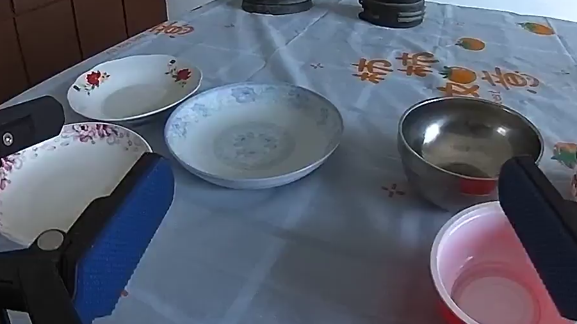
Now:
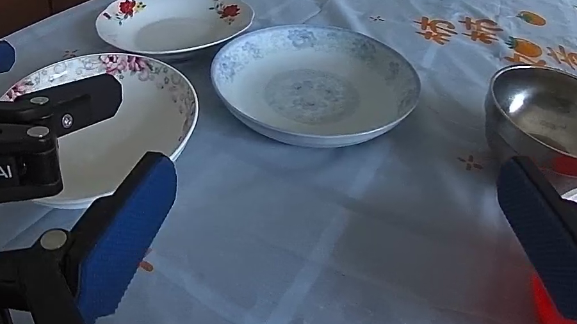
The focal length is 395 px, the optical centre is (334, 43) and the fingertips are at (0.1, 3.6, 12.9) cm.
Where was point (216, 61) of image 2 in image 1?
[169, 123]
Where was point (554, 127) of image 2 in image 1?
[470, 149]
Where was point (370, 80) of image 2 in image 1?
[304, 126]
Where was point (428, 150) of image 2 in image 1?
[354, 183]
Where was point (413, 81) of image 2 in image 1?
[338, 123]
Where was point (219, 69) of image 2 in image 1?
[172, 129]
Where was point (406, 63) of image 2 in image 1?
[334, 107]
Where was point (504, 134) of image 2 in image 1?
[412, 165]
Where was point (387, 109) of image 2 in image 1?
[316, 151]
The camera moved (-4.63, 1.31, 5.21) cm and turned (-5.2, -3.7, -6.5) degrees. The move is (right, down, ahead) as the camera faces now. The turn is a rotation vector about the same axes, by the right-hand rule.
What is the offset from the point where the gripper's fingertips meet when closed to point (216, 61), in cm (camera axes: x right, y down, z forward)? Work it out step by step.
Match in image 1: (169, 123)
Lens distortion: too large to triangulate
Estimated depth ≈ 32.1 cm
Right of the camera ≈ -10.0 cm
Down from the camera ≈ 1.5 cm
Offset = (right, down, depth) − fingertips = (-10.0, 1.5, 32.1) − (0.1, 3.6, 12.9) = (-10.1, -2.1, 19.2) cm
Between the fingers? no
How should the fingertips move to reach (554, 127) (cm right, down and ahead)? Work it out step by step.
Match in image 1: (470, 149)
Lens distortion: too large to triangulate
Estimated depth ≈ 29.0 cm
Right of the camera ≈ 18.6 cm
Down from the camera ≈ 7.1 cm
Offset = (right, down, depth) − fingertips = (18.6, 7.1, 29.0) − (0.1, 3.6, 12.9) = (18.5, 3.5, 16.1) cm
Between the fingers? no
